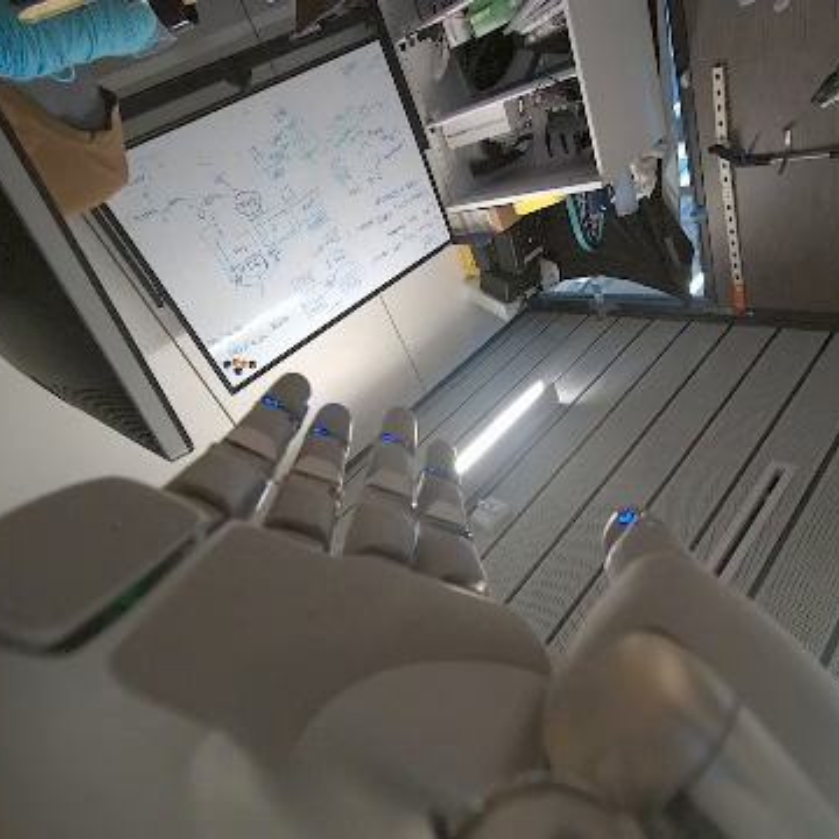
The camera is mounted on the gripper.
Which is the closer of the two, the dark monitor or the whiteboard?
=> Looks like the dark monitor.
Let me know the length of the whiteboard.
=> Maybe 106.9 cm.
